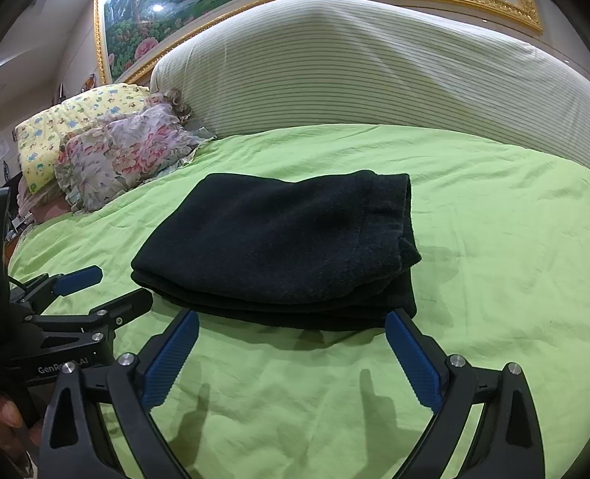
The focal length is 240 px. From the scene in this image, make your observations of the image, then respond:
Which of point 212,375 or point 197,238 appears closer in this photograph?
point 212,375

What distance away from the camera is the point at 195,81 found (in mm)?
473

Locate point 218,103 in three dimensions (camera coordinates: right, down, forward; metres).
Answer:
(-0.189, -0.339, 0.496)

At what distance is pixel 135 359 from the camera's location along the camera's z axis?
0.210 ft

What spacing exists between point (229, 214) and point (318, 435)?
0.18 m

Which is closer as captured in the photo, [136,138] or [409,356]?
[409,356]

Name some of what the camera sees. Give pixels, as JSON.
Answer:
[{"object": "green sheet", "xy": [505, 240]}, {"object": "yellow pillow", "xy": [75, 117]}]

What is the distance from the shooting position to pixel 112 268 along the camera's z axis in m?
0.24

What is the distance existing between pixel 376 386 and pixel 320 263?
8.4 cm

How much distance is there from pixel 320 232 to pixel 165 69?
2.277 ft

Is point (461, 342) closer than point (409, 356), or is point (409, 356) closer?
point (409, 356)

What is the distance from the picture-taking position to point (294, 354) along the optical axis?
14.5 cm

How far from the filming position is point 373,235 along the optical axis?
0.14 meters

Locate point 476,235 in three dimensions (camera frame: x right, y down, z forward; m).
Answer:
(0.181, -0.006, 0.186)

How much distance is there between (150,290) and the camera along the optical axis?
0.20 metres

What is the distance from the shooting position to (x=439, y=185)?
261 mm

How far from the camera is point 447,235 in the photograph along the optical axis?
198mm

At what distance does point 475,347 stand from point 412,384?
0.07m
